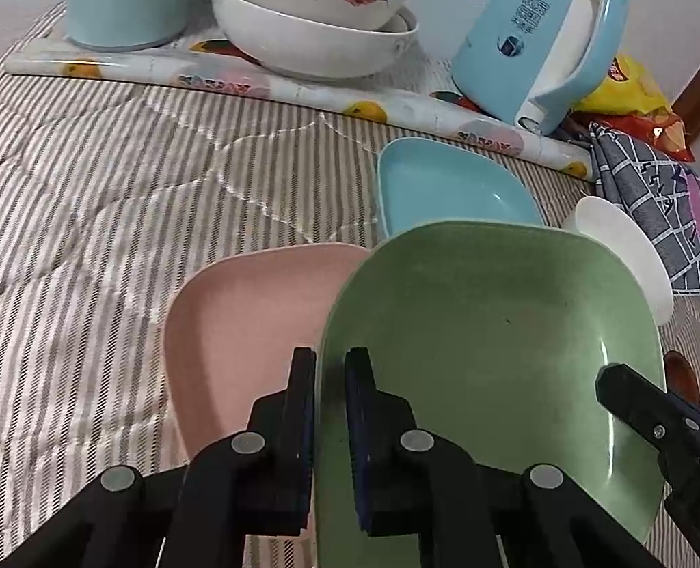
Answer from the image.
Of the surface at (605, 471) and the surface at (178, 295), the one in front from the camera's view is the surface at (605, 471).
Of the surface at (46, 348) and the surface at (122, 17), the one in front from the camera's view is the surface at (46, 348).
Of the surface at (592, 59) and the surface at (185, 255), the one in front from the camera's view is the surface at (185, 255).
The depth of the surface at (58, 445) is 6.1in.
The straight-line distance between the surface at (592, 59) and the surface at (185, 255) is 14.2in.
